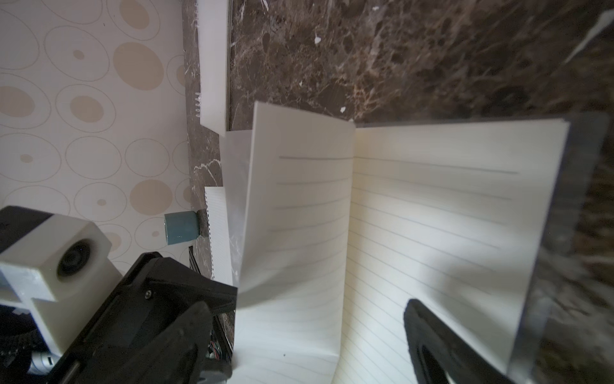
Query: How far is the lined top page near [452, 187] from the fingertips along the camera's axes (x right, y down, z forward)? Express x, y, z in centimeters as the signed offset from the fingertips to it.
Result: (6.5, -5.2, 0.0)
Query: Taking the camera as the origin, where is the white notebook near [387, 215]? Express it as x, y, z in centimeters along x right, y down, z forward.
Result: (4.7, 1.3, 12.3)
